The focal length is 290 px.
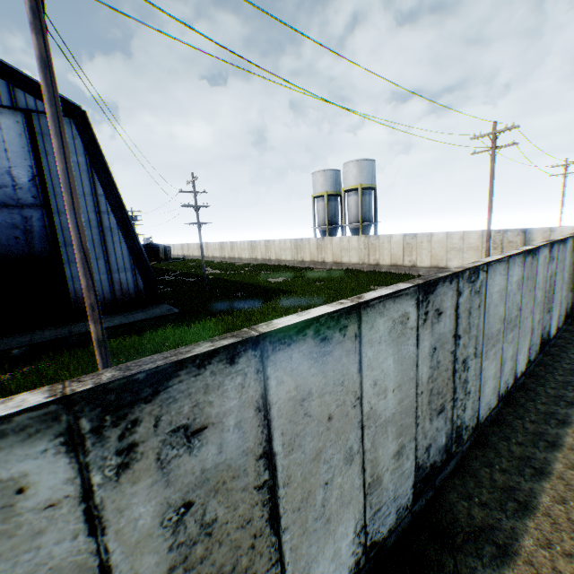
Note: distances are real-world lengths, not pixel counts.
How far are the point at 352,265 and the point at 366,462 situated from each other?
2804cm

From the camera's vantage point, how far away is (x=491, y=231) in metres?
20.3

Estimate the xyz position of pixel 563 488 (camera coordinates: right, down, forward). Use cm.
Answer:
(469, 341, 487)

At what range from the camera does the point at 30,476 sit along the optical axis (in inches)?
57.6

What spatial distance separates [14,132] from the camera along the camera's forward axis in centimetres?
1373

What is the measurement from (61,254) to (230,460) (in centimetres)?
1755

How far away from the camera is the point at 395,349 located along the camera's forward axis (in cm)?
355

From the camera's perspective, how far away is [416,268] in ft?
82.1

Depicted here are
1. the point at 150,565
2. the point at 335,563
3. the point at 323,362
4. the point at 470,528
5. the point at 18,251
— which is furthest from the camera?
the point at 18,251

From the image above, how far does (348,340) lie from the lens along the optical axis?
2951 millimetres

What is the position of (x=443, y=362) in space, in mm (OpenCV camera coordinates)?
(2441, 1182, 4477)

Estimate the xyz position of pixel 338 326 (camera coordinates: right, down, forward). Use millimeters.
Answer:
(509, 385, 2830)

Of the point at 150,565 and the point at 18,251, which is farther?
the point at 18,251

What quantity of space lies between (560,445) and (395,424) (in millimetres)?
4790

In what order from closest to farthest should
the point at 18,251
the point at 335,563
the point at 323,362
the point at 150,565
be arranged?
the point at 150,565 < the point at 323,362 < the point at 335,563 < the point at 18,251

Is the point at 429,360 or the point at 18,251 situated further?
the point at 18,251

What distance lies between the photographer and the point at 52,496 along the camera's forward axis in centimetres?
153

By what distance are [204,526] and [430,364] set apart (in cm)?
348

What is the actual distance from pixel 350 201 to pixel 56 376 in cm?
3451

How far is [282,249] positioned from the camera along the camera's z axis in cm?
3966

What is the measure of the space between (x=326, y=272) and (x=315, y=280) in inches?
186

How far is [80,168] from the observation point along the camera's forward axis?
15.4 meters
